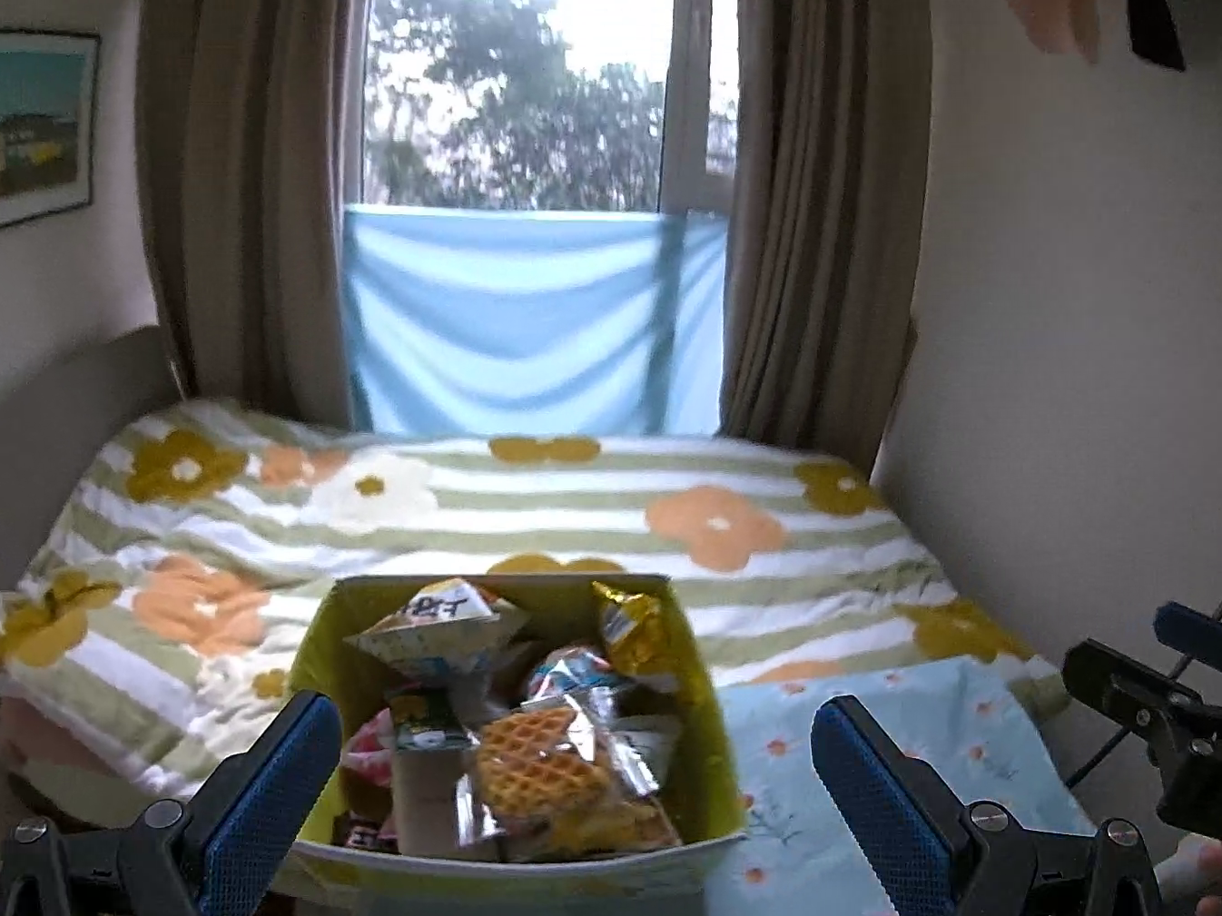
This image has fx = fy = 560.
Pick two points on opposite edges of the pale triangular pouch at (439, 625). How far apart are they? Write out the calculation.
Actual size ≈ 8.9 cm
Edge pixels: (410, 681), (464, 580)
Size in pixels = sqrt((464 - 410)^2 + (681 - 580)^2) = 115 px
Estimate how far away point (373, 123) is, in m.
1.15
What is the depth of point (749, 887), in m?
0.37
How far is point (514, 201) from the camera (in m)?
1.33
